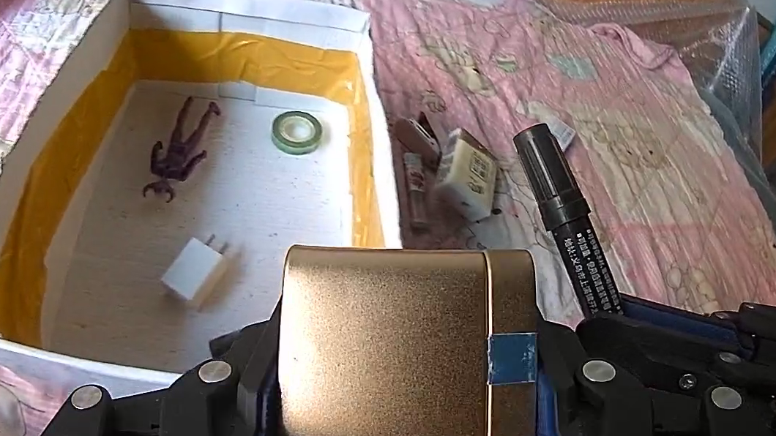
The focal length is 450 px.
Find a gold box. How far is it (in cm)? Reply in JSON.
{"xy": [400, 353], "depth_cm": 8.1}
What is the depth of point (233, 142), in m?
0.39
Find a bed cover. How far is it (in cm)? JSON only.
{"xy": [663, 185], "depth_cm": 55.8}
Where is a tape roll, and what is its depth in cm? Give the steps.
Pixel: (297, 132)
Edge pixels: (271, 133), (323, 133)
Apparent size = 323 - 271 = 52 px
Real size ≈ 4.9 cm
Distance = focal length * real size / apparent size = 450 * 4.9 / 52 = 42.4 cm
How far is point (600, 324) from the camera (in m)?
0.12
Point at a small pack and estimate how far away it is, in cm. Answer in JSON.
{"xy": [469, 178], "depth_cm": 40.3}
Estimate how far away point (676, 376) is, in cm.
9.8
